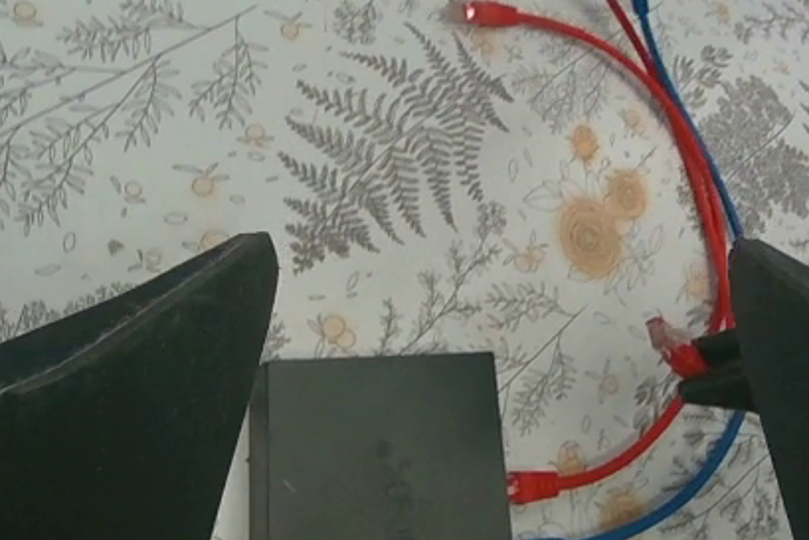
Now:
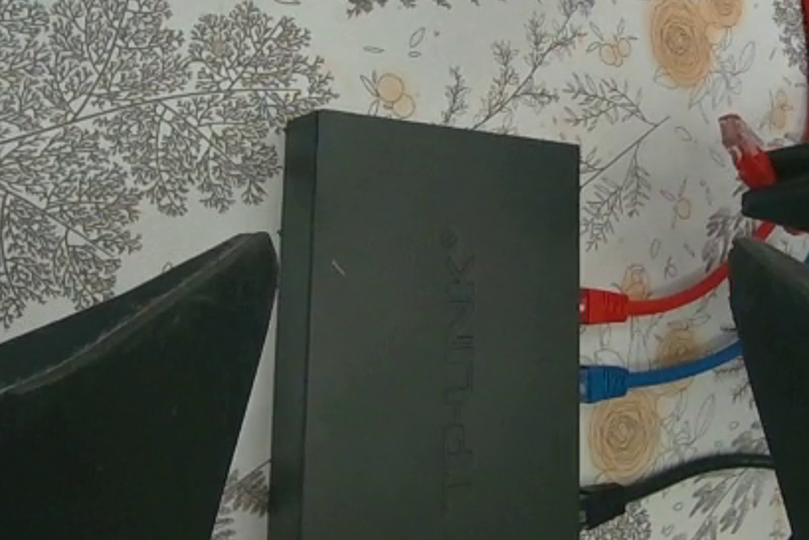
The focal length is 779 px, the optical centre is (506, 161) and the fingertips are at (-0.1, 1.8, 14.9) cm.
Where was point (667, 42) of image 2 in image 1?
[577, 242]
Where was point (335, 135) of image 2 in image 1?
[281, 379]
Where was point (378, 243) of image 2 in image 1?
[322, 461]
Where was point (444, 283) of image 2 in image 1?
[382, 487]
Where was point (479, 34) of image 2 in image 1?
[406, 268]
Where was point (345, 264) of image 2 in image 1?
[294, 482]
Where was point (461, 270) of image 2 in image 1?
[397, 473]
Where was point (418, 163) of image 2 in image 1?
[353, 389]
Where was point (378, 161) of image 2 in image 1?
[318, 394]
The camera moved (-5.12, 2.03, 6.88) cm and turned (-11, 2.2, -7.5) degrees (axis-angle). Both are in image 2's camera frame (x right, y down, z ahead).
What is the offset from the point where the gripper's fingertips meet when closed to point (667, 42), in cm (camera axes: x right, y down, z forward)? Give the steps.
Match in image 1: (577, 242)
Lens distortion: small
With the camera's turn undone = (577, 242) rotated by (11, -2.2, 7.5) degrees = (545, 99)
Parallax in x = 545 - 667 = -122 px
Pixels from centre = 545 - 506 = 39 px
Depth = (focal length * move right - pixels from centre * move ahead) / parallax = (779 * (-5.12) - 39 * 6.88) / (-122) = (-3988.48 - 268.32) / (-122) = -4256.8 / (-122) = 34.9 cm
Right of the camera = (x - centre x) * depth / focal length = (667 - 506) * 34.9 / 779 = 7.2 cm
Down from the camera = (y - centre y) * depth / focal length = (42 - 161) * 34.9 / 779 = -5.3 cm
Offset = (right, down, depth) - fingertips = (7.2, -5.3, 34.9) - (-0.1, 1.8, 14.9) = (7.3, -7.1, 20.0) cm
Is that point where the fingertips would close? no
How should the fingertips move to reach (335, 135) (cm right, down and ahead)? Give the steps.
Match in image 1: (281, 379)
Lens distortion: small
With the camera's turn undone = (281, 379) rotated by (11, -2.2, 7.5) degrees = (239, 194)
Parallax in x = 239 - 335 = -96 px
Pixels from centre = 239 - 506 = -267 px
Depth = (focal length * move right - pixels from centre * move ahead) / parallax = (779 * (-5.12) - (-267) * 6.88) / (-96) = (-3988.48 - (-1836.96)) / (-96) = -2151.52 / (-96) = 22.4 cm
Right of the camera = (x - centre x) * depth / focal length = (335 - 506) * 22.4 / 779 = -4.9 cm
Down from the camera = (y - centre y) * depth / focal length = (135 - 161) * 22.4 / 779 = -0.7 cm
Offset = (right, down, depth) - fingertips = (-4.9, -0.7, 22.4) - (-0.1, 1.8, 14.9) = (-4.8, -2.5, 7.5) cm
Is that point where the fingertips would close? no
